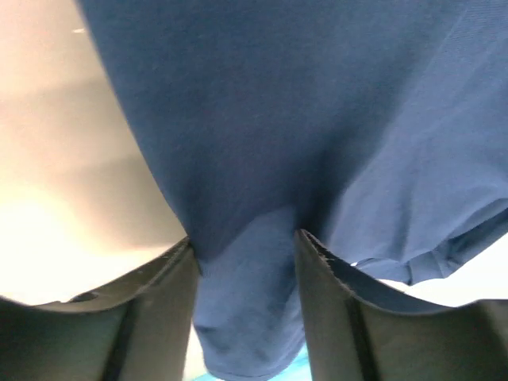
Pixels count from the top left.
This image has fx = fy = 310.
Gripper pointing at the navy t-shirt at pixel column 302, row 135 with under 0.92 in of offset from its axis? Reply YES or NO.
NO
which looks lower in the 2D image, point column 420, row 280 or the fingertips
point column 420, row 280
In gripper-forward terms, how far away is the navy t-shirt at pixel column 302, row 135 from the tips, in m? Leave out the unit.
0.009
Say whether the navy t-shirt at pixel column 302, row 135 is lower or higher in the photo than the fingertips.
higher
